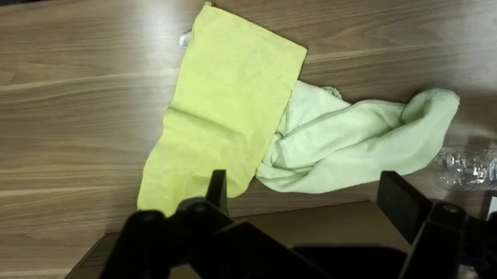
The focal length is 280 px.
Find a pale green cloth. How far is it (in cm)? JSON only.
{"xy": [340, 142], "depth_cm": 41.4}
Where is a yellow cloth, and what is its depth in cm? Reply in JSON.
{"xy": [242, 62], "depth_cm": 39.4}
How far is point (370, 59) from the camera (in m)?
0.393
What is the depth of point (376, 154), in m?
0.408
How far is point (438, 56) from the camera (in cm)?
38.8
